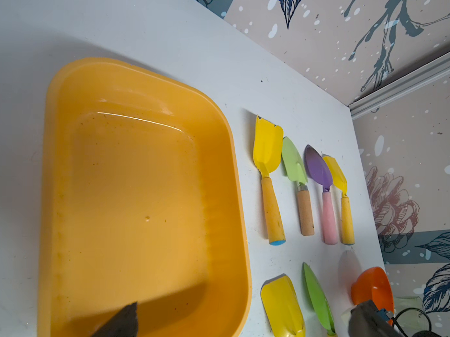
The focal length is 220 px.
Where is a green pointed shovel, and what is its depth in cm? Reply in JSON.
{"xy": [313, 287], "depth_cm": 37.6}
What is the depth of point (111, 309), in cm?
19.4
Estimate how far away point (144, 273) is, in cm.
21.7
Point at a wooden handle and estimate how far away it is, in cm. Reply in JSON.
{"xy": [270, 205], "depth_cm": 34.1}
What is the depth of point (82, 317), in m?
0.179
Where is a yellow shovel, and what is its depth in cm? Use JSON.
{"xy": [281, 306], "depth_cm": 32.0}
